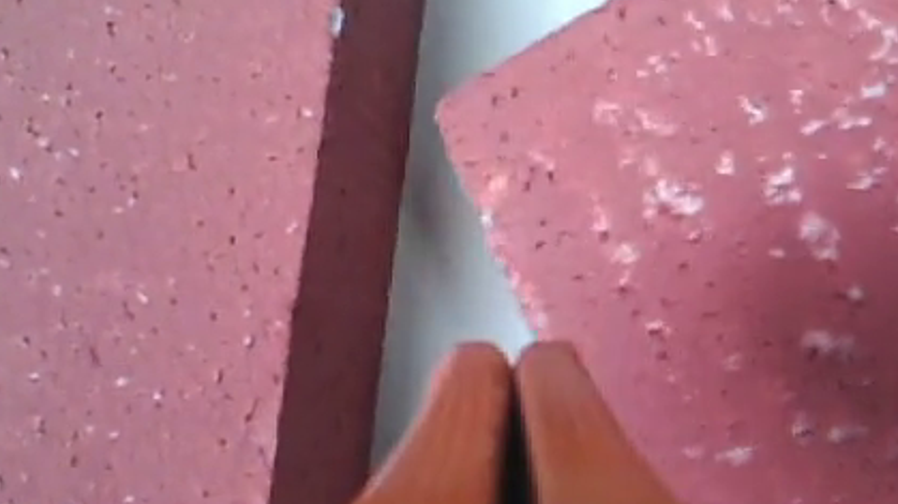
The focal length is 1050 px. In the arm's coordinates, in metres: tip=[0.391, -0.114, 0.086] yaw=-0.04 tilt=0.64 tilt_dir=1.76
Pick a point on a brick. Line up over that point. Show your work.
Brick: at (114, 69)
Going straight down, the gripper lands at: (561, 425)
Offset right in the picture ≈ -0.086 m
Offset up in the picture ≈ 0.066 m
Picture right, in the arm's axes = (cos(yaw), sin(yaw)) = (cos(-0.04), sin(-0.04)) = (0.999, -0.040)
Picture up, in the arm's axes = (-sin(yaw), cos(yaw)) = (0.040, 0.999)
Move = offset right × picture right + offset up × picture up = -0.086 × (0.999, -0.040) + 0.066 × (0.040, 0.999) = (-0.083, 0.069) m
New position = tip + move = (0.391, -0.114) + (-0.083, 0.069) = (0.308, -0.045) m
Length of the move = √((-0.083)² + 0.069²) = 0.108 m
Lined up to begin with (within 0.02 m)? 0.108 ≥ 0.02, so no
